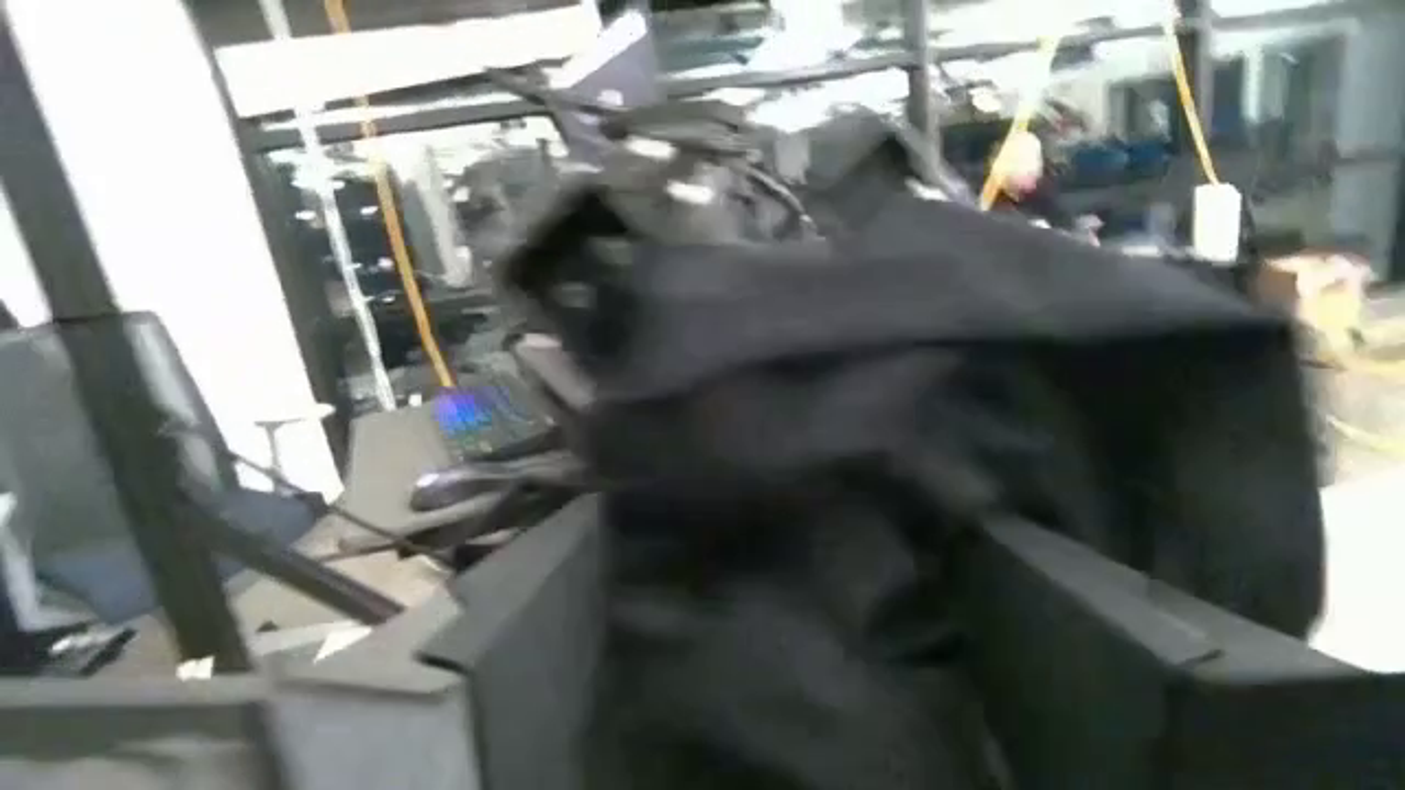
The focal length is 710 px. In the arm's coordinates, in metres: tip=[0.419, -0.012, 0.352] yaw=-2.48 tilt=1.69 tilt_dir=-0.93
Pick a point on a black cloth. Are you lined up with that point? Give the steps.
Black cloth: at (881, 376)
Going straight down, the gripper lands at: (780, 517)
Error right in the image ≈ 0.016 m
Error up in the image ≈ -0.006 m (measured parallel to the ground, though from here the point appears above the landing spot)
Image right, in the arm's axes = (cos(yaw), sin(yaw)) = (cos(-2.48), sin(-2.48)) = (-0.789, -0.614)
Image up, in the arm's axes = (-sin(yaw), cos(yaw)) = (0.614, -0.789)
Move = error right × image right + error up × image up = 0.016 × (-0.789, -0.614) + (-0.006) × (0.614, -0.789) = (-0.016, -0.005) m
Goal = tip + move = (0.419, -0.012) + (-0.016, -0.005) = (0.403, -0.017) m
Length of the move = √((-0.016)² + (-0.005)²) = 0.017 m
Lined up (within 0.02 m)? 0.017 < 0.02, so yes
